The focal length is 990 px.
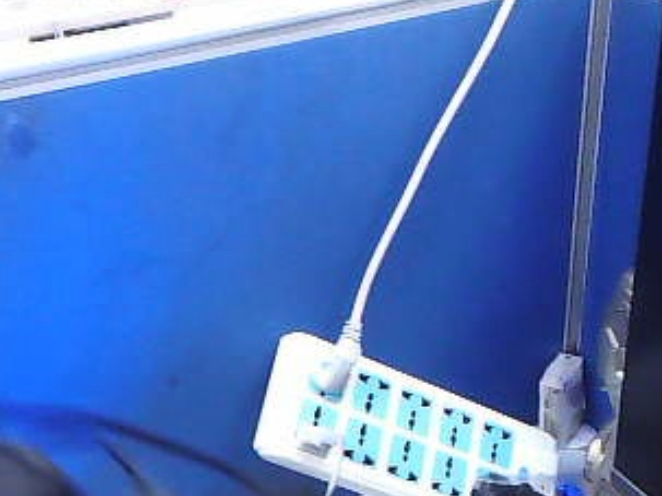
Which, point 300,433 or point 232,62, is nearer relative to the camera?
point 232,62

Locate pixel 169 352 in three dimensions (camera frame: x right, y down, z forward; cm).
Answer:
(-11.9, 7.7, 73.6)

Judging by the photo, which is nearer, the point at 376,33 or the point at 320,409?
the point at 376,33

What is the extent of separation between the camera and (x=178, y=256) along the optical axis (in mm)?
698

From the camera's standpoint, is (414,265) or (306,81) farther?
(414,265)

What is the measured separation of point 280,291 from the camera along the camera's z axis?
0.755 m

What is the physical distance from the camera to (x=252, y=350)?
0.772 metres

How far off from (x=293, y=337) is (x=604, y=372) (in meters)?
0.311

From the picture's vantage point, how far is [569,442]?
89.5 cm

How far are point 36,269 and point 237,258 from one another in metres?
0.142

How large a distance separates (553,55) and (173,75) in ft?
1.022

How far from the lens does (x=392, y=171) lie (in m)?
0.747

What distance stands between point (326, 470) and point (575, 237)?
0.310m

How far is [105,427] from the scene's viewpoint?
0.743m

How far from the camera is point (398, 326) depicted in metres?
0.840

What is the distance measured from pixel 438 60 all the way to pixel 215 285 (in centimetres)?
23.0

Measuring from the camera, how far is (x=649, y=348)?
1.958 ft

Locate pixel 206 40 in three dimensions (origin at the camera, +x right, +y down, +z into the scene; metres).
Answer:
(-0.079, -0.132, 0.632)

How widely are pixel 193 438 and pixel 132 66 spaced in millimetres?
314

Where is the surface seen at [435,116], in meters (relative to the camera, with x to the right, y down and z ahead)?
(0.079, -0.098, 0.741)

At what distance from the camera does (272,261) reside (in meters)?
0.738
